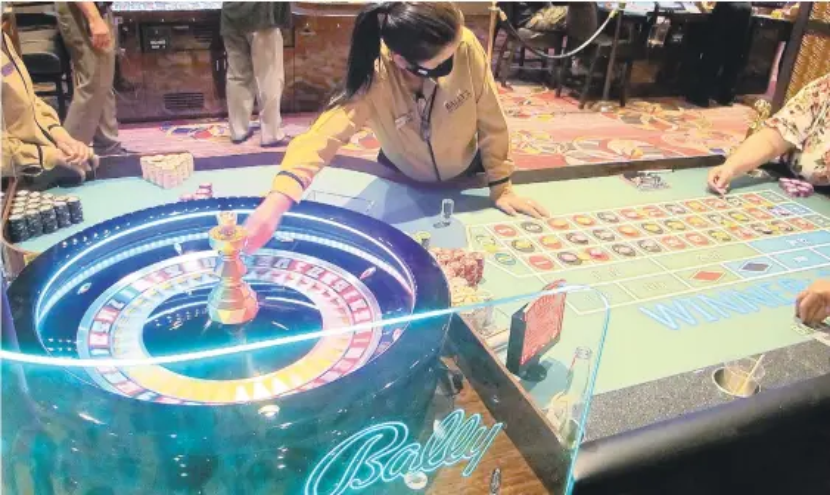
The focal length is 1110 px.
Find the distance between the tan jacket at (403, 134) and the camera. 3.29 m
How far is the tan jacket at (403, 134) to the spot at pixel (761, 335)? 1.20 m
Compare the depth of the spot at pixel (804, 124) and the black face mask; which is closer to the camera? The black face mask
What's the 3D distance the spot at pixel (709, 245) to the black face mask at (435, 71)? 0.92 m
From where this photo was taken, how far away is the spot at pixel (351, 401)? 1.97 m
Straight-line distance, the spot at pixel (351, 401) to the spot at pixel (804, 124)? 2.26 m
